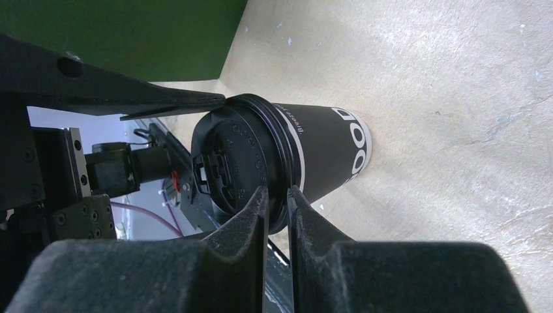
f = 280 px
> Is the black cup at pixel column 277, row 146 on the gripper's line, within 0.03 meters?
yes
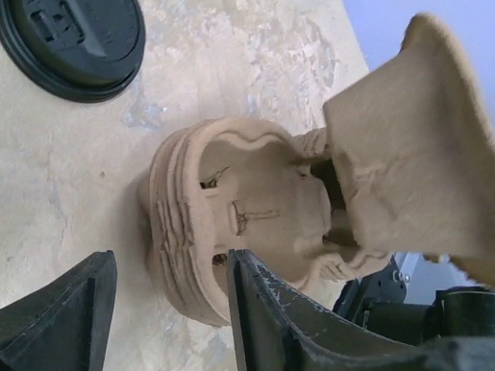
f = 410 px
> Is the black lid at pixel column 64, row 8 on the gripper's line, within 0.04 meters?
no
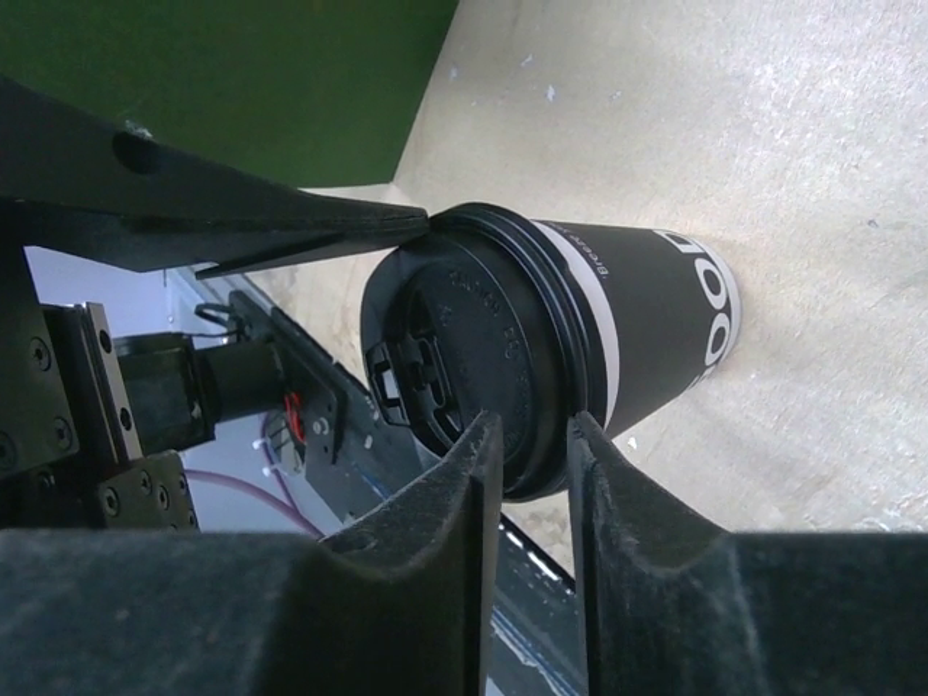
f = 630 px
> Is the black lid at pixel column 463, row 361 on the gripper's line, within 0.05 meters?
yes
